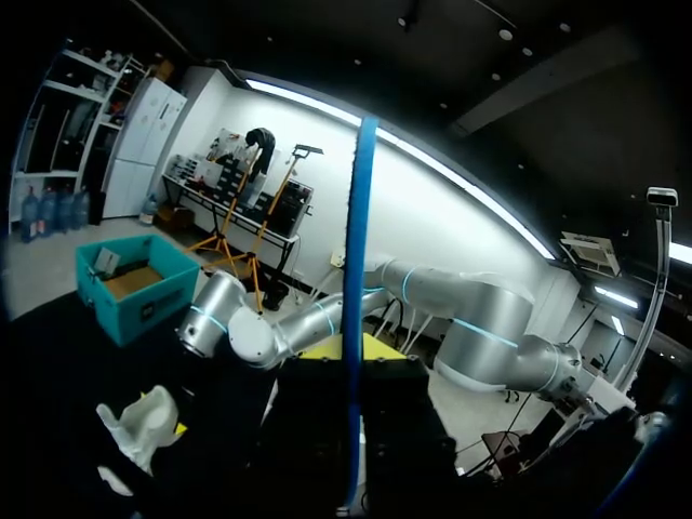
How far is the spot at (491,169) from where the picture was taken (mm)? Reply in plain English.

The depth of the spot at (491,169) is 2849 mm.

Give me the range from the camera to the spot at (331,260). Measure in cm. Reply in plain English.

Along the camera's viewing axis, the spot at (331,260) is 296.4 cm out.

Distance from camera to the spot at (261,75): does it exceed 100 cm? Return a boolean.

true

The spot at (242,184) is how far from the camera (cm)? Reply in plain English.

From the viewpoint of this photo, the spot at (242,184) is 251.8 cm away.

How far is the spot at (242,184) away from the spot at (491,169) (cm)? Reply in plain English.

The straight-line distance between the spot at (242,184) and the spot at (491,169) is 355.5 cm.

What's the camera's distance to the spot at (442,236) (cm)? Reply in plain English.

Seen from the camera, the spot at (442,236) lies at a depth of 323.5 cm.

